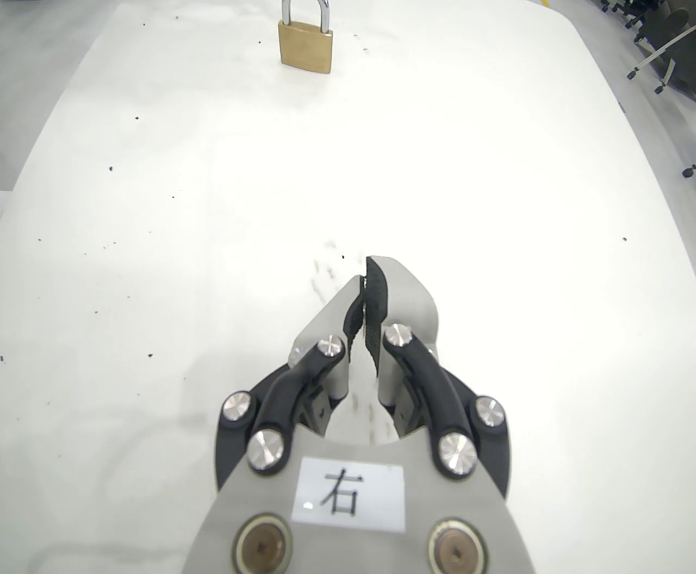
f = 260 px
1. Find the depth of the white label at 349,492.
The white label at 349,492 is at a depth of 50 mm.
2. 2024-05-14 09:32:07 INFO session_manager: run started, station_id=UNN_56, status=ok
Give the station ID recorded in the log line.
UNN_56
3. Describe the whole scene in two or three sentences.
A grey and black gripper with its jaws nearly closed reaches over a white table marked with small dark specks and smudges. A padlock with a gold-coloured body and a silver shackle stands at the top of the view. Beyond the table there is a grey floor, with the wheeled bases of chairs at the upper right.
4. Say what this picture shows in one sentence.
A robotic gripper points across a white tabletop toward a brass-coloured padlock standing near the far edge of the view.
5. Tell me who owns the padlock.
The photo can't tell me who owns it.
